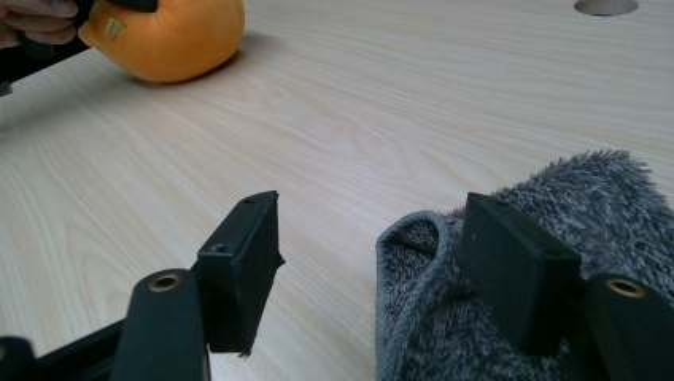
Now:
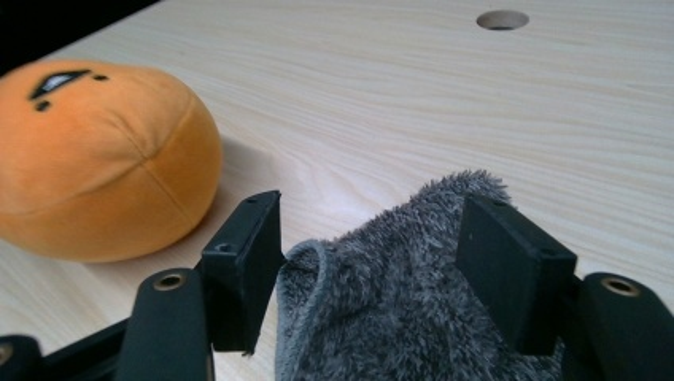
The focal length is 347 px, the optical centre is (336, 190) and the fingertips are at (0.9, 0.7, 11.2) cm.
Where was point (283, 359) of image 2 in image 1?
[386, 336]
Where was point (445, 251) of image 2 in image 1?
[589, 233]
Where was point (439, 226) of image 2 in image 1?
[578, 206]
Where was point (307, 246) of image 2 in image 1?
[420, 218]
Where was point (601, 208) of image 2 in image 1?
out of view
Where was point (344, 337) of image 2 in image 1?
[456, 319]
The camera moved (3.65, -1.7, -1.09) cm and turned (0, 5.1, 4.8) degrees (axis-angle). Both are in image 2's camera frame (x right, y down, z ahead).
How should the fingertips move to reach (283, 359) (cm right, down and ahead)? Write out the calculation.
Same point in image 1: (386, 336)
Lens distortion: small
Without the rotation = (386, 336) rotated by (0, -5.1, -4.8) degrees = (367, 331)
Shift in x = 367 − 283 = 84 px
Pixels from centre = 367 − 336 = 31 px
Depth = (focal length × move right − pixels from centre × move ahead) ÷ shift = (347 × 3.65 − 31 × (-1.09)) ÷ 84 = (1266.55 − (-33.79)) ÷ 84 = 1300.34 ÷ 84 = 15.5 cm
Right of the camera = (x − centre x) × depth ÷ focal length = (283 − 336) × 15.5 ÷ 347 = -2.4 cm
Down from the camera = (y − centre y) × depth ÷ focal length = (359 − 190) × 15.5 ÷ 347 = 7.5 cm
From the fingertips = (right, down, depth) − fingertips = (-2.4, 7.5, 15.5) − (0.9, 0.7, 11.2) = (-3.3, 6.8, 4.3) cm
Between the fingers? no
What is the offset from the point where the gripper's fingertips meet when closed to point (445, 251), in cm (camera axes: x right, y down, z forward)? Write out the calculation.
Same point in image 1: (589, 233)
Lens distortion: small
Without the rotation = (589, 233) rotated by (0, -5.1, -4.8) degrees = (547, 212)
Shift in x = 547 − 445 = 102 px
Pixels from centre = 547 − 336 = 211 px
Depth = (focal length × move right − pixels from centre × move ahead) ÷ shift = (347 × 3.65 − 211 × (-1.09)) ÷ 102 = (1266.55 − (-229.99)) ÷ 102 = 1496.54 ÷ 102 = 14.7 cm
Right of the camera = (x − centre x) × depth ÷ focal length = (445 − 336) × 14.7 ÷ 347 = 4.6 cm
Down from the camera = (y − centre y) × depth ÷ focal length = (251 − 190) × 14.7 ÷ 347 = 2.6 cm
From the fingertips = (right, down, depth) − fingertips = (4.6, 2.6, 14.7) − (0.9, 0.7, 11.2) = (3.7, 1.9, 3.5) cm
Between the fingers? no
